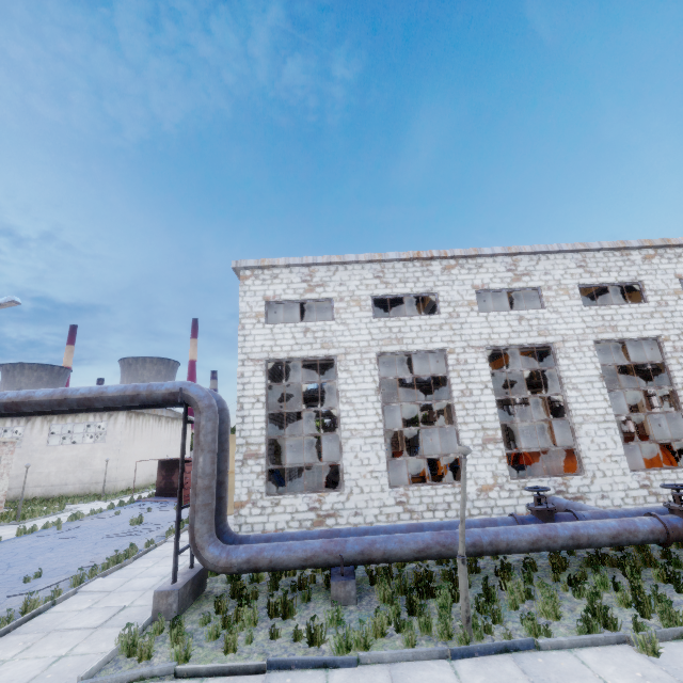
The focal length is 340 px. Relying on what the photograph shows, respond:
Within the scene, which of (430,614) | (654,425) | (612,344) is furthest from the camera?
(654,425)

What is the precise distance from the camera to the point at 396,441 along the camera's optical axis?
100 feet

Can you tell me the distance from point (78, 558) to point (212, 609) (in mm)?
8473

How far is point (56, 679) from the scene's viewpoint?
574 centimetres

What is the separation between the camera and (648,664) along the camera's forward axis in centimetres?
520

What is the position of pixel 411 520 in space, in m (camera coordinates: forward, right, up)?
(12.17, 2.49, -6.37)

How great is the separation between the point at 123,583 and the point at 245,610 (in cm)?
520

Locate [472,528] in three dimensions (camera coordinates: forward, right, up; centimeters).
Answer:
(841, 322, -461)

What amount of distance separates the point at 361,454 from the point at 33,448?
36923mm

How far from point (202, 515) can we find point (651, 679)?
27.7 feet

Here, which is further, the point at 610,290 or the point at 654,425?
the point at 654,425

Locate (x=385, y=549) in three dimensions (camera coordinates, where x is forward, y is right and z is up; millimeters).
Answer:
(7969, 1033, -4844)

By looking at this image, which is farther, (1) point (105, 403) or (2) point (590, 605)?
(1) point (105, 403)

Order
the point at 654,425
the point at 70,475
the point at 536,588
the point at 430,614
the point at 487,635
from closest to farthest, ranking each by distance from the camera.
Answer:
the point at 487,635 < the point at 430,614 < the point at 536,588 < the point at 654,425 < the point at 70,475

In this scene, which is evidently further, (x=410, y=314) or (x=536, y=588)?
(x=410, y=314)

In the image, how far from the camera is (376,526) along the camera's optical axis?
9.22 meters

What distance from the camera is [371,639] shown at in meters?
5.98

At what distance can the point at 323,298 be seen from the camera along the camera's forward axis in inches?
575

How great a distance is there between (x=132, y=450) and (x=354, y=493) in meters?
32.1

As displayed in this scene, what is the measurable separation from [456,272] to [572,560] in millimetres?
10716

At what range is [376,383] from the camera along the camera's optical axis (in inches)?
534

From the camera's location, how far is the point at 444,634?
5961mm

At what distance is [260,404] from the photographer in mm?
13289
